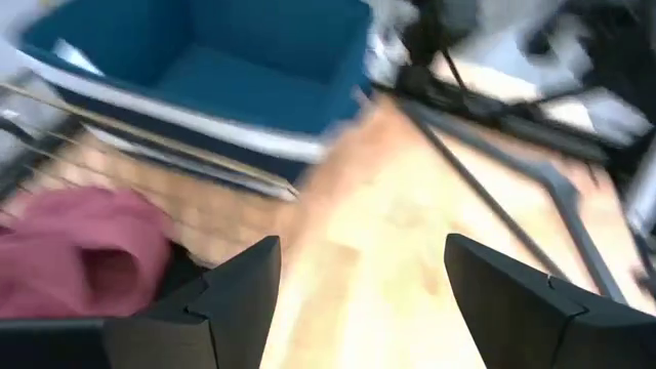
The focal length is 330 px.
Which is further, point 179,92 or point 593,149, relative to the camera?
point 593,149

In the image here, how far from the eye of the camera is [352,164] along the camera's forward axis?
0.430m

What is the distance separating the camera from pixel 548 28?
23.1 centimetres

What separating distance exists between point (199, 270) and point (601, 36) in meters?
0.383

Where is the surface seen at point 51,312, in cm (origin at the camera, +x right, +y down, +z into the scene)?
(-18.3, 8.2, 21.6)

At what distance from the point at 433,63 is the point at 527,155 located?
0.669 feet

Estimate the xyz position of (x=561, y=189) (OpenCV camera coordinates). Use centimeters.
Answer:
(33.1, 0.2, 47.3)

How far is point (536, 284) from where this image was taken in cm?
7.0

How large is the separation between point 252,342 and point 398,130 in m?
0.438

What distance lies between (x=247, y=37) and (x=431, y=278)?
1.373 ft

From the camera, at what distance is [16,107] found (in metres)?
0.358

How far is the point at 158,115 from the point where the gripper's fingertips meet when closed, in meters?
0.234

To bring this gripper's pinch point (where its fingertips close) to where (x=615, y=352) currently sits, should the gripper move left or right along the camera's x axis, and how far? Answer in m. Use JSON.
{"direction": "right", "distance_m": 0.033}

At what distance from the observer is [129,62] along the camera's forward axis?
382 mm

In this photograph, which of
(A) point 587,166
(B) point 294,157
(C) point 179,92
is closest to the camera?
(B) point 294,157

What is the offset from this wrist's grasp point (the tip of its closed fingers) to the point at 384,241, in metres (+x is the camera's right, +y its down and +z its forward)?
(0.051, 0.041, 0.266)

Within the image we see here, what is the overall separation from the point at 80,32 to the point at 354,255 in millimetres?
349

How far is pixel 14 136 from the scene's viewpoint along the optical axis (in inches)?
13.44

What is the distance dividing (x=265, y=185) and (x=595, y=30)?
0.307 m

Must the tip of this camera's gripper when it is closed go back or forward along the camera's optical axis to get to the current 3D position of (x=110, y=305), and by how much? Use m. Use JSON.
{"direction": "forward", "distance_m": 0.139}

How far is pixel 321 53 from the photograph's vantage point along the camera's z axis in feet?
1.574

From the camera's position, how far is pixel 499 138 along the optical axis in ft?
1.703

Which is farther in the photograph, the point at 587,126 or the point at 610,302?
the point at 587,126

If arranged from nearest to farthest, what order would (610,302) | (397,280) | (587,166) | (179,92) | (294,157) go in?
1. (610,302)
2. (294,157)
3. (397,280)
4. (179,92)
5. (587,166)

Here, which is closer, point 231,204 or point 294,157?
point 294,157

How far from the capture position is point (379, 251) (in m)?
0.366

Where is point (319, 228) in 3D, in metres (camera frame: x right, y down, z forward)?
(-0.013, 0.045, 0.368)
